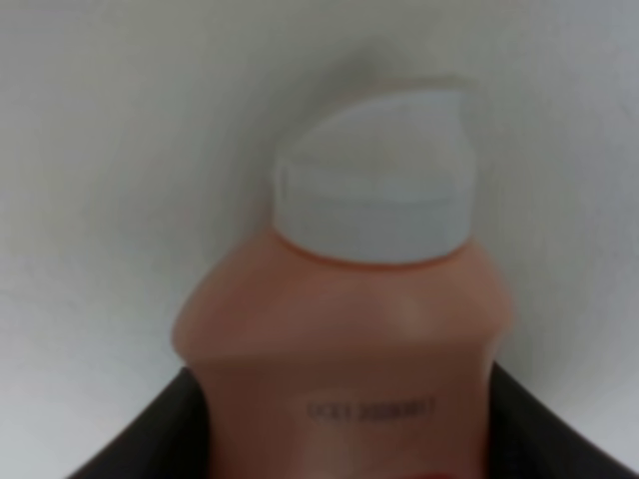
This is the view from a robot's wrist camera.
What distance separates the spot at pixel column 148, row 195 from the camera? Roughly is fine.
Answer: 0.11 m.
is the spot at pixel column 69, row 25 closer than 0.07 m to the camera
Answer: No.
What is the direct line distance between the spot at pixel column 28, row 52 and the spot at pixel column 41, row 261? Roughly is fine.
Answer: 0.04 m.
